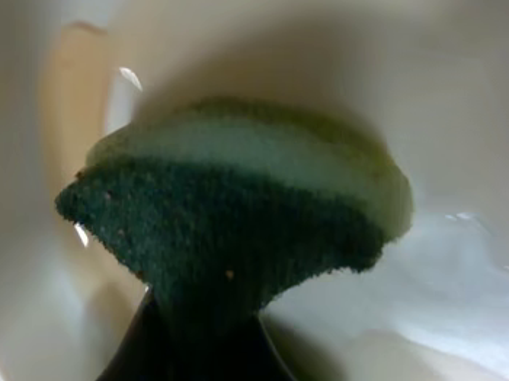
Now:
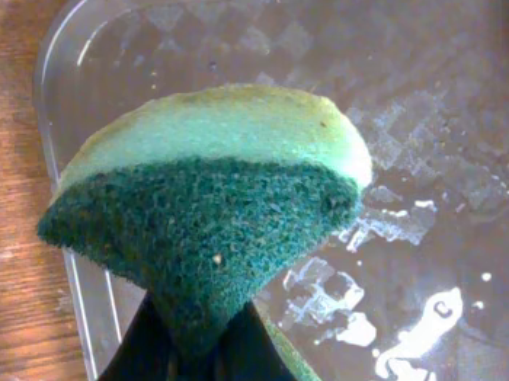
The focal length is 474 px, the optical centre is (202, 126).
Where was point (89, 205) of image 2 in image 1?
on the gripper
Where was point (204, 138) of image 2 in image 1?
moved
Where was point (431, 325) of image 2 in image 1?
out of view
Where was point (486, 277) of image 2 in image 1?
out of view
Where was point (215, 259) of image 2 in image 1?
moved
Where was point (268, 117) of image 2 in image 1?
moved
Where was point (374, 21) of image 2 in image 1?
out of view
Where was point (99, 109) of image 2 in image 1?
out of view
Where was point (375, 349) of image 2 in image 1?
out of view
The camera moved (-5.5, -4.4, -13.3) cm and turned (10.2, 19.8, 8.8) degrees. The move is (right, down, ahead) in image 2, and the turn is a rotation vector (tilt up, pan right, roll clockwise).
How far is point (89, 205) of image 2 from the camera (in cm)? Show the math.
In image 1: it moves with the camera, so can't triangulate
Estimated depth ≈ 7.5 cm
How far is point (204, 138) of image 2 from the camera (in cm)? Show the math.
In image 1: it moved, so can't triangulate
Estimated depth ≈ 7.4 cm
